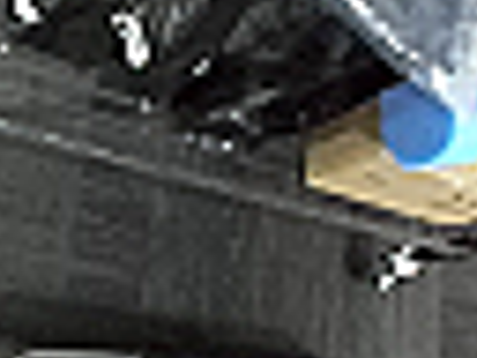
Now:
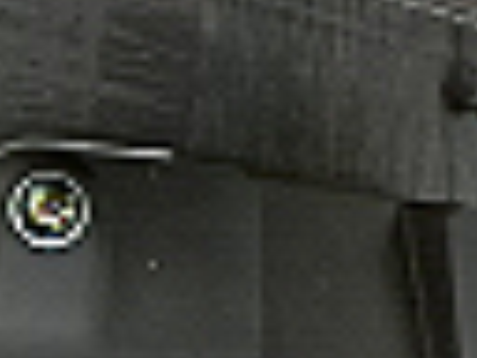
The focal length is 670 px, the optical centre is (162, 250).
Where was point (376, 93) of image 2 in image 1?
[293, 262]
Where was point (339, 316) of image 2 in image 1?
out of view
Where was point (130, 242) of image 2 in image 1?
out of view
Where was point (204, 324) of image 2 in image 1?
out of view
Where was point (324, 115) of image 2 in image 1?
[251, 282]
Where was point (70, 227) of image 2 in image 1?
out of view
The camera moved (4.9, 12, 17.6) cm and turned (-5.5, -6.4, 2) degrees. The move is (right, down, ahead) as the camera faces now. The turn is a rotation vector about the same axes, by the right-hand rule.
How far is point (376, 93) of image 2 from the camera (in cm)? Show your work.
In image 1: (293, 262)
Lens distortion: small
With the camera's turn undone = (293, 262) rotated by (5.5, 6.4, -2) degrees = (373, 191)
Parallax in y = 191 − 93 = 98 px
Pixels from centre = 191 − 250 = -59 px
Depth = (focal length × move down − pixels from centre × move ahead) ÷ parallax = (670 × 12 − (-59) × 17.6) ÷ 98 = (8040 − (-1038.4)) ÷ 98 = 9078.4 ÷ 98 = 92.6 cm
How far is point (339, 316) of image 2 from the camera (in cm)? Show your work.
In image 1: out of view, so can't triangulate
Depth by eye ≈ 58.2 cm
